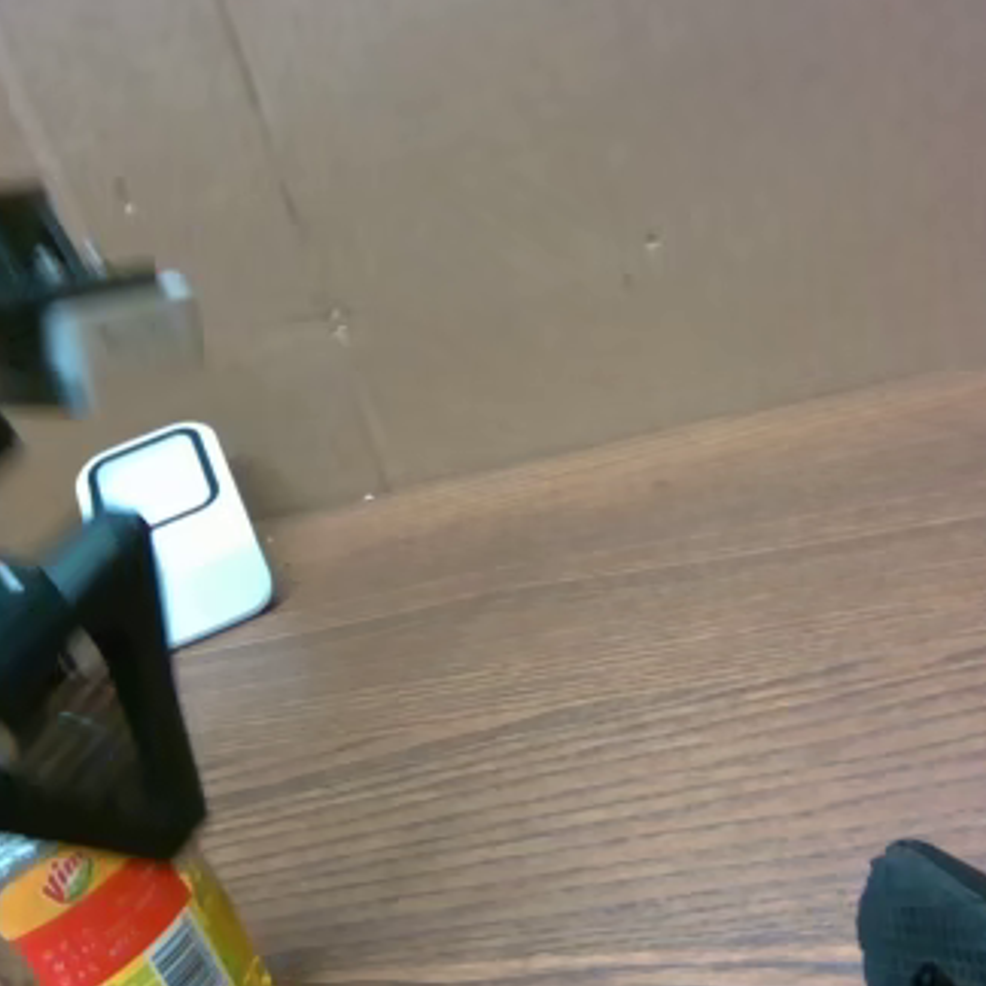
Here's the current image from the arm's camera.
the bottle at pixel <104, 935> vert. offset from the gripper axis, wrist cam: Down: 11.7 centimeters.
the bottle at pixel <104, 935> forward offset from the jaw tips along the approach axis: 10.2 centimeters.
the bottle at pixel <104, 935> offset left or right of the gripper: Left: 6.9 centimeters.
